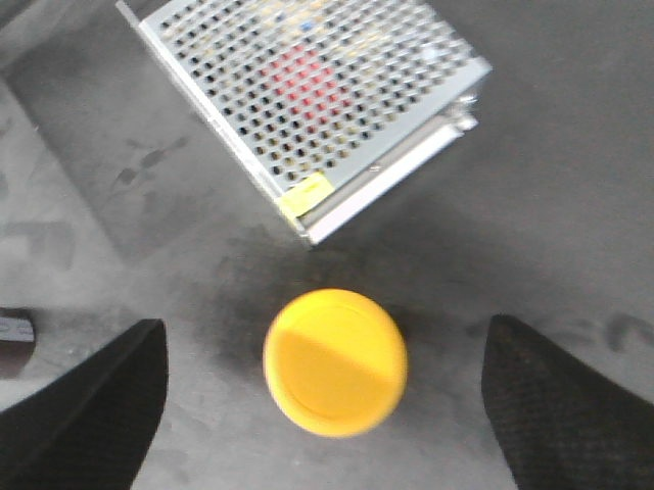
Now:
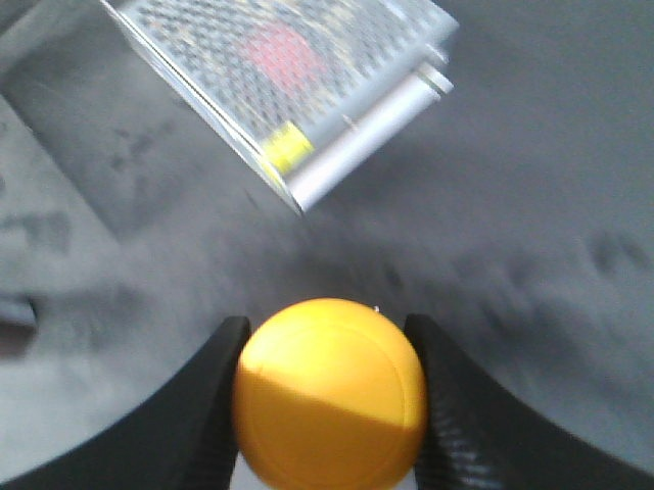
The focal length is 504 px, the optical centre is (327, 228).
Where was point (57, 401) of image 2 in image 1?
hidden
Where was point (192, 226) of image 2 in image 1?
[200, 250]
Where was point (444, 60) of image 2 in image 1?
[471, 100]
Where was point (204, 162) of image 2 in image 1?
[217, 183]
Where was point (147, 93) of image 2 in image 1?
[161, 102]
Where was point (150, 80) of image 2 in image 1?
[165, 88]
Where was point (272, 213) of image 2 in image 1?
[282, 244]
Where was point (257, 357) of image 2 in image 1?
moved
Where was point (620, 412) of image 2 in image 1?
out of view
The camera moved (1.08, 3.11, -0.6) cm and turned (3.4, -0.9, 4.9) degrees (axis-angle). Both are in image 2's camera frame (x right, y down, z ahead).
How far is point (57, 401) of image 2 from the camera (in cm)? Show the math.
Match in image 1: hidden, so can't triangulate
Depth: about 22.6 cm
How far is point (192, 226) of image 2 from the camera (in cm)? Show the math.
Match in image 1: (200, 250)
Lens distortion: small
Without the rotation = (200, 250) rotated by (-3.4, 0.9, -4.9) degrees = (211, 290)
Shift in y = 290 - 226 = 64 px
Pixels from centre = 290 - 228 = 62 px
Depth = (focal length * move down - pixels from centre * move ahead) / shift = (504 * 3.11 - 62 * (-0.6)) / 64 = (1567.44 - (-37.2)) / 64 = 1604.64 / 64 = 25.1 cm
